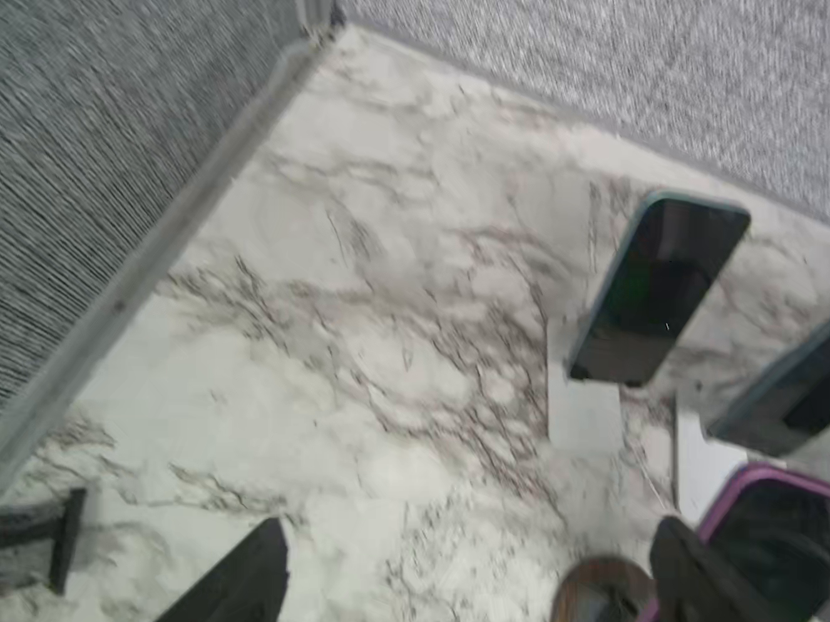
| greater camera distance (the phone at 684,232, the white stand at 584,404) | the white stand |
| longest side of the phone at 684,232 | 14.1 centimetres |
